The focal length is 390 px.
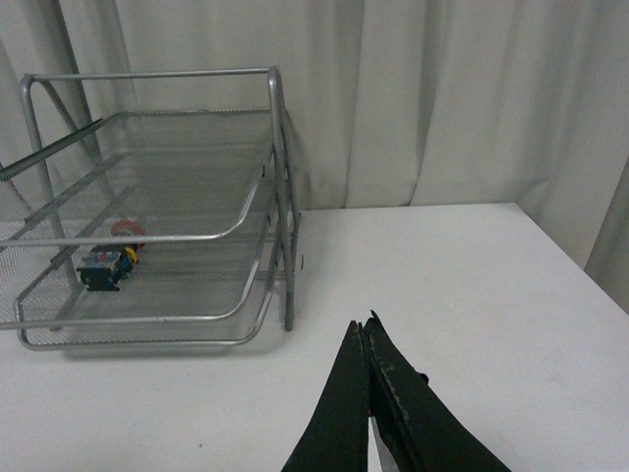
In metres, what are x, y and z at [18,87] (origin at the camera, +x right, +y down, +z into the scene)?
(-0.434, -0.225, 0.567)

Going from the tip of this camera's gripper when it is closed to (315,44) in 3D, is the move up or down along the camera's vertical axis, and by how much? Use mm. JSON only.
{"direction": "up", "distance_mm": 297}

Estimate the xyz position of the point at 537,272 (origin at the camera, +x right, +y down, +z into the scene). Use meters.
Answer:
(0.305, 0.044, 0.533)

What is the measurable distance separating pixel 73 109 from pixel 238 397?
0.490m

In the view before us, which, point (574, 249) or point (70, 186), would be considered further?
point (574, 249)

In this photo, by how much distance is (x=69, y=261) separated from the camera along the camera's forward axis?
45.1 centimetres

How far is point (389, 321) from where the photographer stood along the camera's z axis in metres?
0.465

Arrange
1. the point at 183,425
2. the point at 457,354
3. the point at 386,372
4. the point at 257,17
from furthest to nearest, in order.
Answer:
the point at 257,17, the point at 457,354, the point at 183,425, the point at 386,372

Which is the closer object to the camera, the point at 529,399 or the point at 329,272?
the point at 529,399

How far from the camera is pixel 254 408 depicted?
0.370 meters

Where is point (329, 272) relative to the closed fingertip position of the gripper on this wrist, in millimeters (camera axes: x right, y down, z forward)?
(13, 22, 446)

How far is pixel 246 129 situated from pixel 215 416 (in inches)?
16.09

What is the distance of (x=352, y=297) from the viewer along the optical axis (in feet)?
1.650

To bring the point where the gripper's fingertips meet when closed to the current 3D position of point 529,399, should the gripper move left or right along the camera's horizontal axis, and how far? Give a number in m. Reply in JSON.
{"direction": "right", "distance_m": 0.196}

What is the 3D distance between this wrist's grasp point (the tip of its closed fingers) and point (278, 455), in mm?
283

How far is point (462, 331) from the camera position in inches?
17.58

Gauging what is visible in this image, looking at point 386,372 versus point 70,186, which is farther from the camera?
point 70,186

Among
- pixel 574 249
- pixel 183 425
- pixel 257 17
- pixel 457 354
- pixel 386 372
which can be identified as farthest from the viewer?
pixel 574 249

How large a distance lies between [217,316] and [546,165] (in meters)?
0.597

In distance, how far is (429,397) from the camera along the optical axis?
71mm

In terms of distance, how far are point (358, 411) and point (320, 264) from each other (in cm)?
49.7

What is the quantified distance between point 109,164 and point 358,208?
0.415m

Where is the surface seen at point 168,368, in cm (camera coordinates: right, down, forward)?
(-15.6, 13.6, 41.4)

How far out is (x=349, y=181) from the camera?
26.27 inches

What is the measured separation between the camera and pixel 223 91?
57.4 centimetres

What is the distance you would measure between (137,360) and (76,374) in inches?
2.46

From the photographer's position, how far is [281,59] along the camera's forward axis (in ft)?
1.819
